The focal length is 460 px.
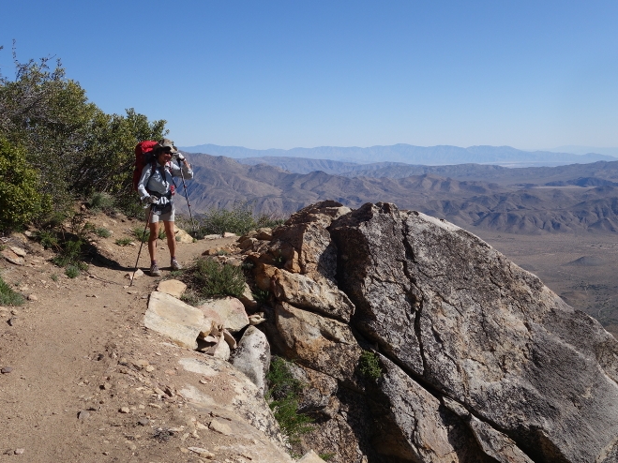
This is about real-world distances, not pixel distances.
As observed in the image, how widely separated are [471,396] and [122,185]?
11.5 metres

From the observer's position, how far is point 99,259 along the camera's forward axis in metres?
10.5

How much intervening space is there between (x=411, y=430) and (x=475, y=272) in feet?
12.6

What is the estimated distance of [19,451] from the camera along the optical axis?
4410 millimetres

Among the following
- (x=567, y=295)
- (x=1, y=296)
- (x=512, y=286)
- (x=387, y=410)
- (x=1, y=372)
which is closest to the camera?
(x=1, y=372)

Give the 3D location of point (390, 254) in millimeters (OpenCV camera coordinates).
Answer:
(1779, 503, 10077)

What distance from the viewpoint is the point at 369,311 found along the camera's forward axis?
946 cm

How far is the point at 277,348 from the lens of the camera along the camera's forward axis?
8902 mm

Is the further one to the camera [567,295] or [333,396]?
[567,295]

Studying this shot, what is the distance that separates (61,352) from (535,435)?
8493 millimetres

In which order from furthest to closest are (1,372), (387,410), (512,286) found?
(512,286)
(387,410)
(1,372)

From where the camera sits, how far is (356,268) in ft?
32.5

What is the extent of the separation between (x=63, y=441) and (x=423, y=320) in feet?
22.6

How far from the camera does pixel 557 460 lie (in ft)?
29.1

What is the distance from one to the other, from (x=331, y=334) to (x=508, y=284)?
445 centimetres

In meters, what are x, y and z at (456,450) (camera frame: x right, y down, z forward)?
(2.81, 4.18, 8.79)

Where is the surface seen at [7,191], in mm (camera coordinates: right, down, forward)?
(-5820, -768, 8985)

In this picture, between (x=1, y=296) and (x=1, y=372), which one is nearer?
(x=1, y=372)

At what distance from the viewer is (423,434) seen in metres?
8.59

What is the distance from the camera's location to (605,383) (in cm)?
975

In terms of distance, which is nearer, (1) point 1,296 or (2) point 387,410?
(1) point 1,296

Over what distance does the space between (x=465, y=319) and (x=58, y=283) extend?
319 inches

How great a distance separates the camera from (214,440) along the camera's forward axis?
4.99 metres
